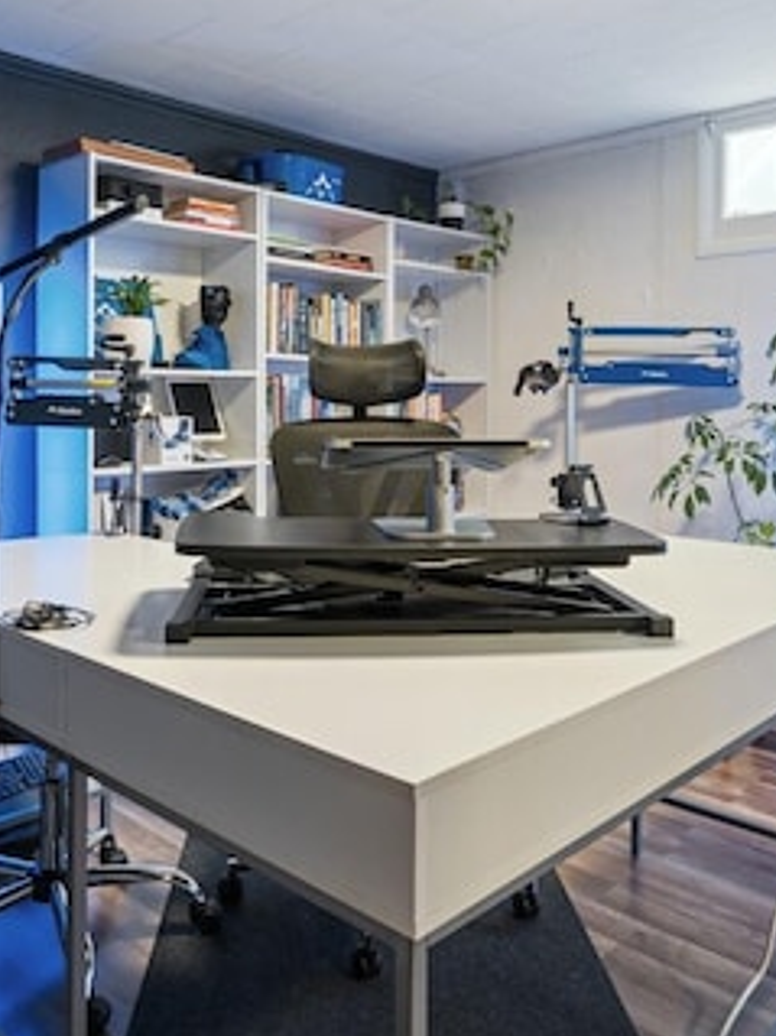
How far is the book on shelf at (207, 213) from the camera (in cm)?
341.4
